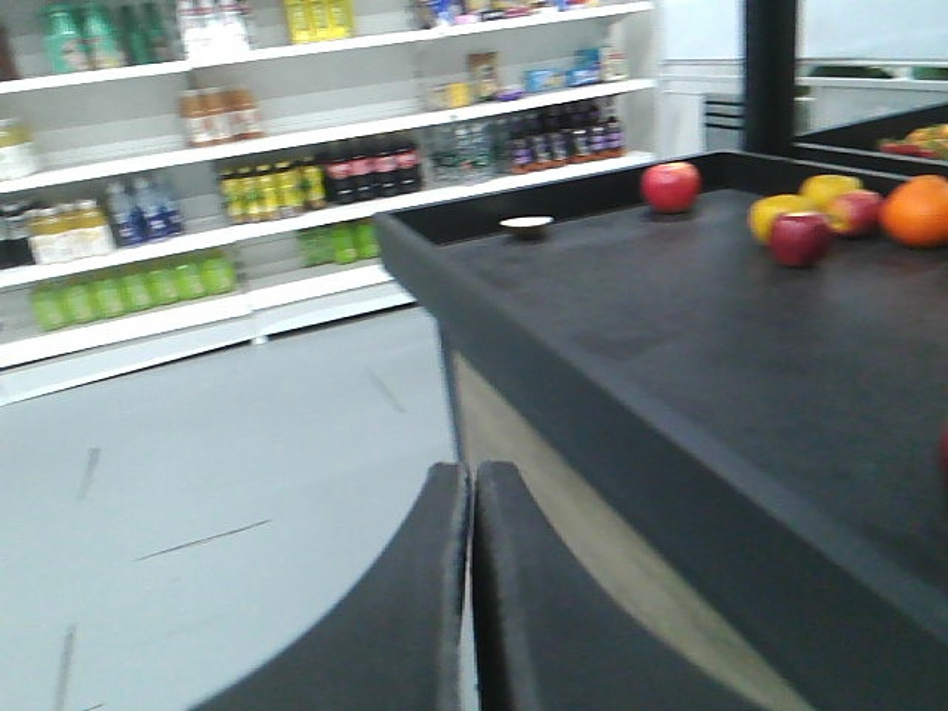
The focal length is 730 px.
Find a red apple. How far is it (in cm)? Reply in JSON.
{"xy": [670, 184], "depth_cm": 128.2}
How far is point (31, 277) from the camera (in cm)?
258.8
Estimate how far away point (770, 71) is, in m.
1.360
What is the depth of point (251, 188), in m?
2.832
